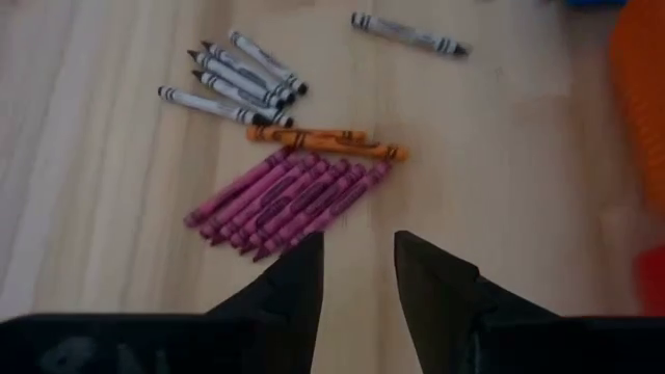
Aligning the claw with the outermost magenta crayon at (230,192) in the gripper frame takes 3 in left and 1 in down.
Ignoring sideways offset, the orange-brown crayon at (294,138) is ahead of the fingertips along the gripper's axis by 5 in.
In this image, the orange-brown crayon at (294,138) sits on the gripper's left.
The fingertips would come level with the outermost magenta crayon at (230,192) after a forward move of 4 in.
